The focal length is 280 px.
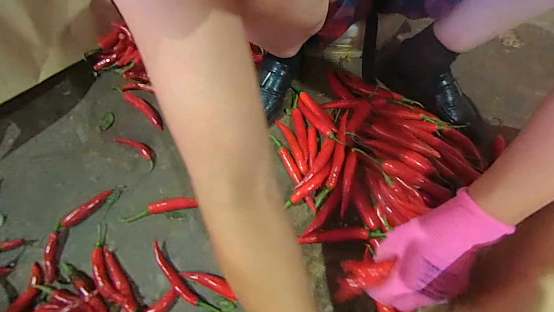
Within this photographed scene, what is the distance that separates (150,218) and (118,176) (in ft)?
0.373

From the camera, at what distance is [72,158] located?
545mm

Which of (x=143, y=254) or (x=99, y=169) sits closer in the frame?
(x=143, y=254)

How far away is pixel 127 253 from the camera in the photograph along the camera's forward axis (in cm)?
46.8

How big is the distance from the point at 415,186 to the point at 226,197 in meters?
0.337

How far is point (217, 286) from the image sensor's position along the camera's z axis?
1.399 feet

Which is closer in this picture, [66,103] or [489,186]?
[489,186]

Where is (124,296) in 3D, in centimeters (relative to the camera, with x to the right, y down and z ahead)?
(-22.8, 21.0, 41.3)

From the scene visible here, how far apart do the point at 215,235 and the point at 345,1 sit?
0.297 meters

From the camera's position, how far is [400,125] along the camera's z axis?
518mm

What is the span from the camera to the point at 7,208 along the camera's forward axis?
0.501 meters

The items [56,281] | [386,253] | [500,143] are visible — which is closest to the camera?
[386,253]

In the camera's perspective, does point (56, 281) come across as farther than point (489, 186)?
Yes

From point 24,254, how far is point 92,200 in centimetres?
12.7

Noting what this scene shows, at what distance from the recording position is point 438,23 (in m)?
0.456

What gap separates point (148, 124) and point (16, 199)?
26.9 centimetres

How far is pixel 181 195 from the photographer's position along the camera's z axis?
1.635 ft

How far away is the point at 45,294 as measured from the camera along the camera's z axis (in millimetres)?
431

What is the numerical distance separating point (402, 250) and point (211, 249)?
0.951 ft

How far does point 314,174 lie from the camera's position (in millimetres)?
484

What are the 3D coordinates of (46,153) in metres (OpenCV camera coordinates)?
(-0.466, -0.005, 0.558)

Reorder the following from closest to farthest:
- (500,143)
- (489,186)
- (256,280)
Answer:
(256,280) → (489,186) → (500,143)

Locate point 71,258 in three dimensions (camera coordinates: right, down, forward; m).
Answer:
(-0.348, 0.172, 0.467)
